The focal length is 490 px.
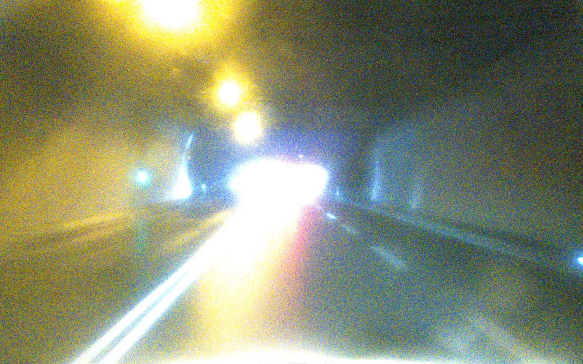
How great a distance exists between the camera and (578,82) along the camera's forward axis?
11.3 meters

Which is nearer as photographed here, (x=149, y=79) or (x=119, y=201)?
(x=149, y=79)

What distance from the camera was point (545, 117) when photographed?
1280cm

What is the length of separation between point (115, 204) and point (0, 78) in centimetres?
936

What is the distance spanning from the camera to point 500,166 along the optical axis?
51.4ft

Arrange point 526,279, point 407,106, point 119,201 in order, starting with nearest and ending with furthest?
point 526,279 < point 119,201 < point 407,106

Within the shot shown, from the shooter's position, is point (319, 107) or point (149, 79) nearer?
point (149, 79)

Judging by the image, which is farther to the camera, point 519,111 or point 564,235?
point 519,111

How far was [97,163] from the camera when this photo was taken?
1875 centimetres

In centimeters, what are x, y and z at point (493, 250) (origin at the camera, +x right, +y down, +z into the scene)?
(468, 162, 1163)

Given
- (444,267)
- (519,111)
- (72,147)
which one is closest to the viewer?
(444,267)

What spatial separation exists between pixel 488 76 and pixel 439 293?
9915mm

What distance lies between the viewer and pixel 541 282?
7.66m

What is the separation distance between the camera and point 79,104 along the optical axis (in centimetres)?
1564

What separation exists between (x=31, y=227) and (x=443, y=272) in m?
10.8

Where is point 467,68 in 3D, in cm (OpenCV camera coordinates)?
(513, -317, 1473)

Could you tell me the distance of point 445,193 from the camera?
814 inches

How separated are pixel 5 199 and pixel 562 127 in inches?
552

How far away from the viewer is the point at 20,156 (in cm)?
1315

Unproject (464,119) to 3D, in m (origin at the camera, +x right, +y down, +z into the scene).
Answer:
(6.32, -2.12, 18.43)

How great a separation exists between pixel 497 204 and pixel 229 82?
10.0 meters

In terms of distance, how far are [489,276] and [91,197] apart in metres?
14.6

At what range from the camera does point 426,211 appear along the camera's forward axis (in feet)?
75.2
